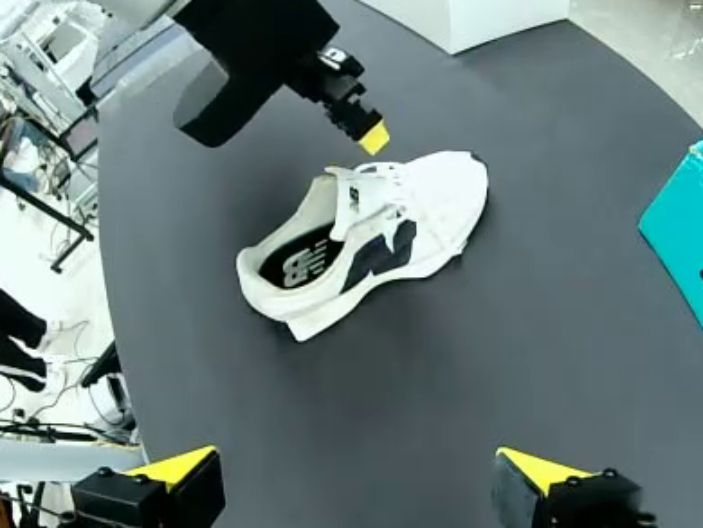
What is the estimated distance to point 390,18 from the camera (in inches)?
25.00

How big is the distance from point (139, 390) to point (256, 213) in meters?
0.292

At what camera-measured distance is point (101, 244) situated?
1.897 feet

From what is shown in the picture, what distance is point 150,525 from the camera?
0.188 feet

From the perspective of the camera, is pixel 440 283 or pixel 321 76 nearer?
pixel 321 76

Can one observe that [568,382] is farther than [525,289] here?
No

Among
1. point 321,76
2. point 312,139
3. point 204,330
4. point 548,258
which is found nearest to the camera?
point 321,76

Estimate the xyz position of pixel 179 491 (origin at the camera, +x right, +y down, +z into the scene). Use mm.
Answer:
(-43, 54, 73)

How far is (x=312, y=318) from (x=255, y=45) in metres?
0.280

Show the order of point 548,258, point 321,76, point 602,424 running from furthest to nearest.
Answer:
point 548,258, point 602,424, point 321,76

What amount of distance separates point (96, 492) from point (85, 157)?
6.921 feet

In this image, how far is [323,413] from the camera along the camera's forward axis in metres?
0.373

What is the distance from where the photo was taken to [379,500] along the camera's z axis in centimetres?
32.3

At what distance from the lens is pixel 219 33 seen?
0.552ft

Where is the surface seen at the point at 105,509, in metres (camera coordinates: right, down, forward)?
(-0.053, 0.049, 0.055)

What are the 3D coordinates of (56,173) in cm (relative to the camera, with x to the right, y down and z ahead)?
(-160.2, -56.2, 157.6)

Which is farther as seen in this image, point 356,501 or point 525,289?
point 525,289

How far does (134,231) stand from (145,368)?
24.1 cm

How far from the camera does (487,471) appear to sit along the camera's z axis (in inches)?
12.24

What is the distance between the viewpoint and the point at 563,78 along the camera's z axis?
1.596ft

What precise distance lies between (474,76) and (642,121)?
27.5 cm

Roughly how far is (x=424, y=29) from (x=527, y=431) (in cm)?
62.9

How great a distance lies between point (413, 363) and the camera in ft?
1.223
